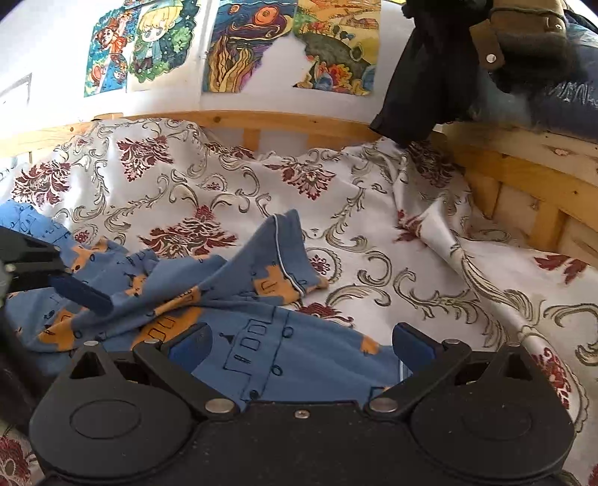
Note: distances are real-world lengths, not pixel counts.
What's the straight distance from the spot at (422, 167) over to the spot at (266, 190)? 0.330 metres
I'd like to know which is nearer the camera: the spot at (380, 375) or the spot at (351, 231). The spot at (380, 375)
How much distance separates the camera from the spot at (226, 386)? 0.186 metres
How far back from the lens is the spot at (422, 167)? 0.535 metres
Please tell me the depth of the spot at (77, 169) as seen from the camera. 0.454 metres
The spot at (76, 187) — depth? 0.427 metres
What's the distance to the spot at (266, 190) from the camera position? 0.521 metres
